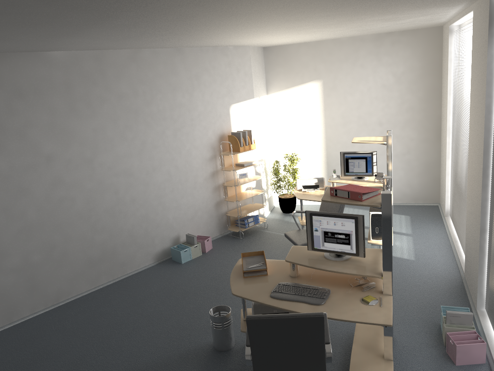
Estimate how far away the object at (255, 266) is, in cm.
393.8
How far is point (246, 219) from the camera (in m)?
7.056
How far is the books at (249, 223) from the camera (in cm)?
711.3
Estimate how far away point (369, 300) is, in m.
3.303
